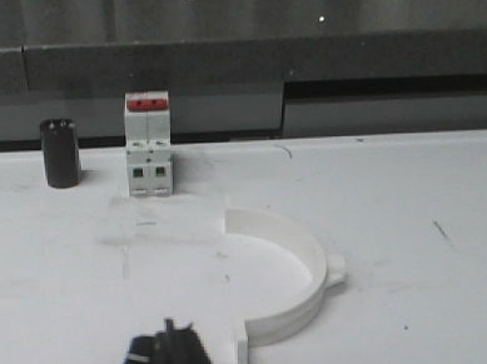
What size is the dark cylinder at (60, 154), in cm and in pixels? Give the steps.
Real size: about 5.5 cm
Edges: (57, 119), (64, 186)
Size in pixels = sqrt((64 - 57)^2 + (186 - 119)^2) = 67 px
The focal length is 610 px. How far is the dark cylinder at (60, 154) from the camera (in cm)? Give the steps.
Depth = focal length * real size / size in pixels = 610 * 5.5 / 67 = 50.1 cm
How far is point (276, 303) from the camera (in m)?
0.379
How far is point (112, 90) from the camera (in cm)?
53.7
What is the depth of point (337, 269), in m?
0.383
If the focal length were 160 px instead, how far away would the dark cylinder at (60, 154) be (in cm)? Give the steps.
Depth = focal length * real size / size in pixels = 160 * 5.5 / 67 = 13.1 cm
